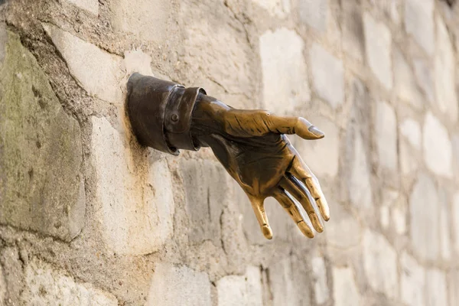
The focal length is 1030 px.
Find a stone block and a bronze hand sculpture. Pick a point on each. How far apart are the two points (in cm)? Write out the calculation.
Stone block: pixel (129, 195), depth: about 145.3 cm
Bronze hand sculpture: pixel (232, 145), depth: about 143.2 cm
Gap in the image plane: about 16.0 cm
Depth gap = 145.3 - 143.2 = 2.1 cm
Distance = sqrt(gap in the image plane^2 + depth gap^2) = sqrt(16.0^2 + 2.1^2) = 16.1 cm
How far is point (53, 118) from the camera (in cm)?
133.7
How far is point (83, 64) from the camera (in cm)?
138.5
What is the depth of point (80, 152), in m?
1.368
